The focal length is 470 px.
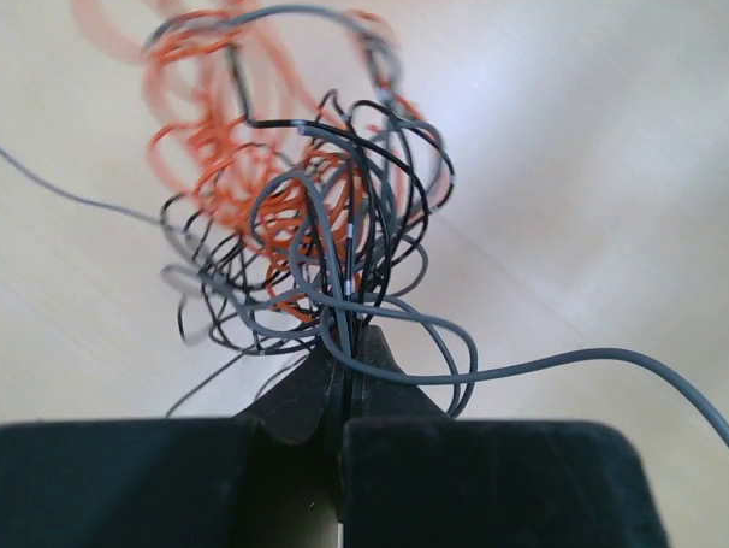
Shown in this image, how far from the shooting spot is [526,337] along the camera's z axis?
271mm

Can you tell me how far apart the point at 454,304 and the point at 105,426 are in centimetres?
24.7

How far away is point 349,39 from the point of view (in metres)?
0.270

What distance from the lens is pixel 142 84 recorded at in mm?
269

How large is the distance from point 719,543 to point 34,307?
42.3 cm

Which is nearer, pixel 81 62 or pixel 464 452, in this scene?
pixel 464 452

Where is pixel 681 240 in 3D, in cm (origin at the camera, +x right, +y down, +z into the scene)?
(18.8, -2.0, 27.2)

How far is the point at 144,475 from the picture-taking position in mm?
32

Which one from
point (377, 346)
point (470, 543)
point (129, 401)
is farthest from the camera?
point (129, 401)

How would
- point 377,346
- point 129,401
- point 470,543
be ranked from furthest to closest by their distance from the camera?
point 129,401
point 377,346
point 470,543

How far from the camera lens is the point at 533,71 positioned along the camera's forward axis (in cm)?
27.2

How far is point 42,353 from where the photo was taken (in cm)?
26.7

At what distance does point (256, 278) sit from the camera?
267 mm

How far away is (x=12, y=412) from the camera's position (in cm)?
26.7

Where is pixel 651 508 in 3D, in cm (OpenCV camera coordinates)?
(1.9, 1.6, 3.1)

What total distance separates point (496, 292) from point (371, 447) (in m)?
0.250

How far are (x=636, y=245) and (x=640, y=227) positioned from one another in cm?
1.1

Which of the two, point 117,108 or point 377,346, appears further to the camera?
point 117,108

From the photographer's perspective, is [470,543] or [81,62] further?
[81,62]

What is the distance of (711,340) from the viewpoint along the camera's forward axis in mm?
272

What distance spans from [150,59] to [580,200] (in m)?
0.259

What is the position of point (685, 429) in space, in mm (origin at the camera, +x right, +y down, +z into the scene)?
(191, 92, 272)
